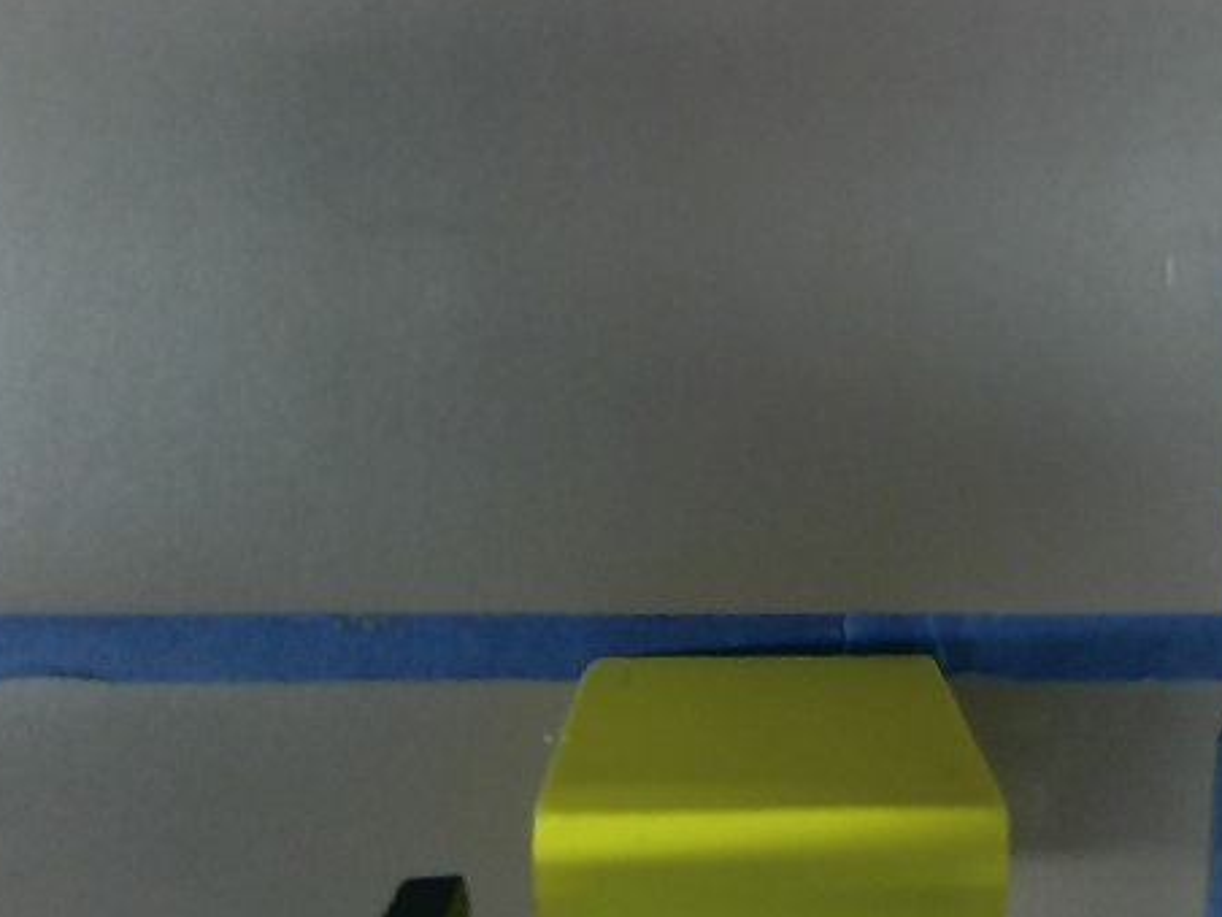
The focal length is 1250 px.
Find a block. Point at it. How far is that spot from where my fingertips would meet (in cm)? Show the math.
Where the fingertips would meet: at (842, 898), depth ≈ 16.0 cm
Block: at (771, 837), depth ≈ 13.1 cm
Ahead = object depth − fingertip depth = 13.1 − 16.0 = -2.9 cm
Right of the fingertips ≈ -1.0 cm
Down from the fingertips ≈ -1.7 cm
Straight-line distance = √(ahead² + right² + down²) = √((-2.9)² + (-1.0)² + (-1.7)²) = 3.5 cm
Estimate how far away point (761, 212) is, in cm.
17.1
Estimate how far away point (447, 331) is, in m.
0.173
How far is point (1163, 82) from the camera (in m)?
0.169
